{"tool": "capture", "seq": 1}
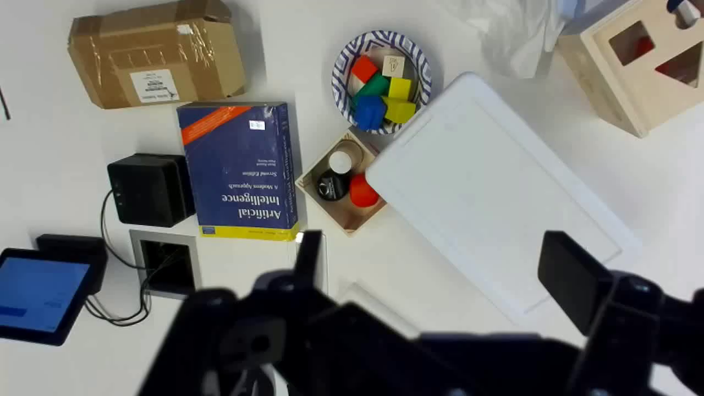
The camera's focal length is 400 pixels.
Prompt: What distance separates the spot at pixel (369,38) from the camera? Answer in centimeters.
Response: Its depth is about 61.5 centimeters.

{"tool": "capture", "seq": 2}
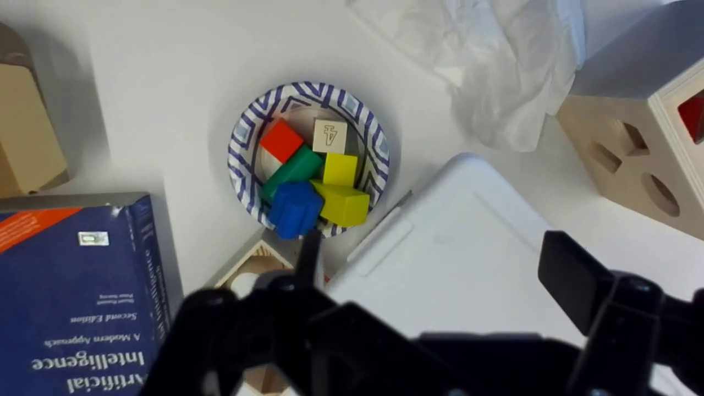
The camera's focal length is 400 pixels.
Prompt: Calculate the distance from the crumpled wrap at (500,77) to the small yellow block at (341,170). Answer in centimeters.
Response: Estimated: 17.8 centimeters.

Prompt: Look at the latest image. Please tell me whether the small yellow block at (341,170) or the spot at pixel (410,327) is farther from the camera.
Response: The small yellow block at (341,170) is deeper.

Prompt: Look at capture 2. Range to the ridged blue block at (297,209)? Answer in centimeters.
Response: I'd say 38.4 centimeters.

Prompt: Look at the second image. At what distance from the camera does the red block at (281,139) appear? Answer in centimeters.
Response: Depth: 40.0 centimeters.

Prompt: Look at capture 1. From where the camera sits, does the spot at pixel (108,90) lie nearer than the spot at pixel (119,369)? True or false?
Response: True.

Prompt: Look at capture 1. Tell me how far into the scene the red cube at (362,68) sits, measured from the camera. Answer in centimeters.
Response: About 62.6 centimeters from the camera.

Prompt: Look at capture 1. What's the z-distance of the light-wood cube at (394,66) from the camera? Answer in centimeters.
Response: Roughly 61.2 centimeters from the viewpoint.

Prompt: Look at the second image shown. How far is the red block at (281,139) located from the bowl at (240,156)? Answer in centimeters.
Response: The distance is about 4.3 centimeters.

